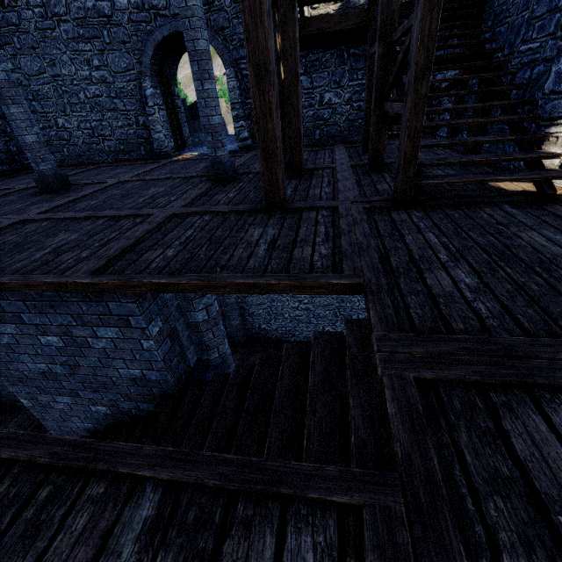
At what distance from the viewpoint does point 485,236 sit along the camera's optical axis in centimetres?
300

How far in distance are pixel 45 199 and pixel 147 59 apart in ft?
21.4

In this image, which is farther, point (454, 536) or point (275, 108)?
point (275, 108)

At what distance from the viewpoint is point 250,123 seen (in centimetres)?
1030

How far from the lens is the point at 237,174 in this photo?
277 inches

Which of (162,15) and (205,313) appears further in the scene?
(162,15)

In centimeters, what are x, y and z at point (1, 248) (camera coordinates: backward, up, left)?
(-403, 46, 401)

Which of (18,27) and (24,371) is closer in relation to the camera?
(24,371)

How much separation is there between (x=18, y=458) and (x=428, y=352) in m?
2.27

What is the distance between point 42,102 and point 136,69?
4.35 metres

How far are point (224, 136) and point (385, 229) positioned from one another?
456 centimetres

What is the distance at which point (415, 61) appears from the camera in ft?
10.2

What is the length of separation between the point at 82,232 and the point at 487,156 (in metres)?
6.03

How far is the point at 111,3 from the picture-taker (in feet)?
29.6

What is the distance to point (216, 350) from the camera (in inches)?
168

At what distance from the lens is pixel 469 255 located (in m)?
2.69

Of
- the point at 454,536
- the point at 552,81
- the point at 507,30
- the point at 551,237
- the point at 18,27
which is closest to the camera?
the point at 454,536

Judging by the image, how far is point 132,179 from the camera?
7.57m

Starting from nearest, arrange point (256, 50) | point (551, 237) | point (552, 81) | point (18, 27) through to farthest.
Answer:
point (551, 237) < point (256, 50) < point (552, 81) < point (18, 27)

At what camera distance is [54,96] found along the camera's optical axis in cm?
1077

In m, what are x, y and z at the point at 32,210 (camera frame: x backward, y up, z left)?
(-5.83, 1.47, 5.15)

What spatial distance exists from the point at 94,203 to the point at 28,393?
369 centimetres

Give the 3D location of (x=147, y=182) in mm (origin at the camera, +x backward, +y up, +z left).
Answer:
(-7258, 2552, 3436)
